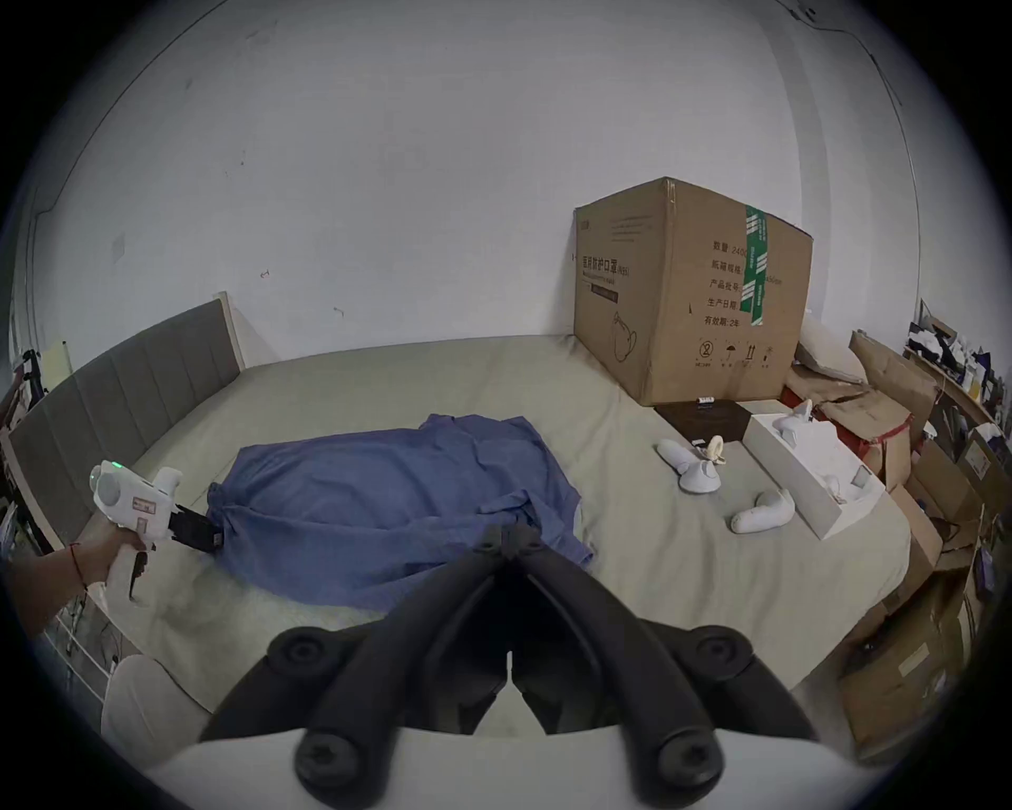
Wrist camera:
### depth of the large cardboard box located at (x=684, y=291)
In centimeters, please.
51.2 cm

